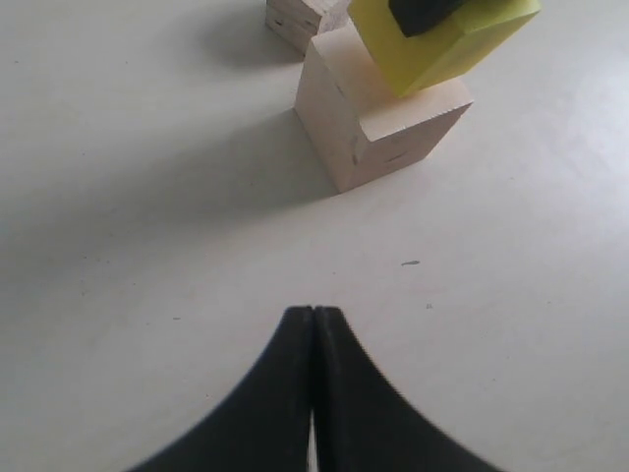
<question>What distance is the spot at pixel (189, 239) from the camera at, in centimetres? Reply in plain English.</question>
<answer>The camera sees the spot at pixel (189, 239) at a depth of 32.6 cm.</answer>
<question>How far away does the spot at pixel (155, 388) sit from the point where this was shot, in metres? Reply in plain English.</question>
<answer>In this image, the depth of the spot at pixel (155, 388) is roughly 0.292 m.</answer>
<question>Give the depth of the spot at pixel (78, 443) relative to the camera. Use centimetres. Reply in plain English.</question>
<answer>The range from the camera to the spot at pixel (78, 443) is 27.6 cm.</answer>
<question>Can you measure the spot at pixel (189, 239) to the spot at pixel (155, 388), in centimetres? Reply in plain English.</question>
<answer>The direct distance between the spot at pixel (189, 239) and the spot at pixel (155, 388) works out to 9.5 cm.</answer>
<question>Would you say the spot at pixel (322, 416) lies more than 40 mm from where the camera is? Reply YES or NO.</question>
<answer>YES</answer>
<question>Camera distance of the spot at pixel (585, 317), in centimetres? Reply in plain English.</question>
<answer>The estimated depth of the spot at pixel (585, 317) from the camera is 35.5 cm.</answer>
